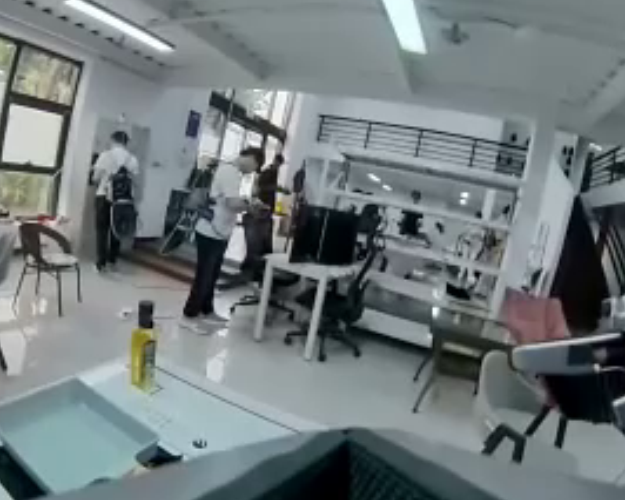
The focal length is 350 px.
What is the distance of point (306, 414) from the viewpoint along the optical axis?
205.6 centimetres

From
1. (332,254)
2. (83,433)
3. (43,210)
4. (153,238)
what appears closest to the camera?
(83,433)

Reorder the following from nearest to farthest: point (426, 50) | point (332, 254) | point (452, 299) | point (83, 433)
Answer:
point (83, 433)
point (426, 50)
point (332, 254)
point (452, 299)

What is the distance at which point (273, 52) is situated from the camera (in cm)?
381.3

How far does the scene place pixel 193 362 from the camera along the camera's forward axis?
2380mm

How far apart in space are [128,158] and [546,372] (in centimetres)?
424.1

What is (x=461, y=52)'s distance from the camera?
2840 mm

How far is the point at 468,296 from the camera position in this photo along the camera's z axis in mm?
3494

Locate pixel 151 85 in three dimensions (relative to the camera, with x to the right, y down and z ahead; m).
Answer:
(-2.319, -2.357, 4.662)

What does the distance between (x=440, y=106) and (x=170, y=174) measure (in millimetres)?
3940

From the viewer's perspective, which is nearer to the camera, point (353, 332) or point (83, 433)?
point (83, 433)

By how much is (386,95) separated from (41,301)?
3.997m

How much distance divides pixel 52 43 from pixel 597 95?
5.964 metres

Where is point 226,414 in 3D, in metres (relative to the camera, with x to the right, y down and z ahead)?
(-0.194, 0.363, 0.733)

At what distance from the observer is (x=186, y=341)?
2.664m

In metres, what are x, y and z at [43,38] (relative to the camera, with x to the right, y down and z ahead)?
(-3.241, -2.535, 3.384)

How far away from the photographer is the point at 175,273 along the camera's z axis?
415.3 centimetres

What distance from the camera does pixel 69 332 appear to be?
2340 mm

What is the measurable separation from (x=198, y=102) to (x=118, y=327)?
3971 millimetres

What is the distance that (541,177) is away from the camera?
3.107 meters

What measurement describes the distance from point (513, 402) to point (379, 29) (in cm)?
301.1

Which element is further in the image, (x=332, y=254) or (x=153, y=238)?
(x=153, y=238)

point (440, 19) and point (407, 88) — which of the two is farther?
point (407, 88)
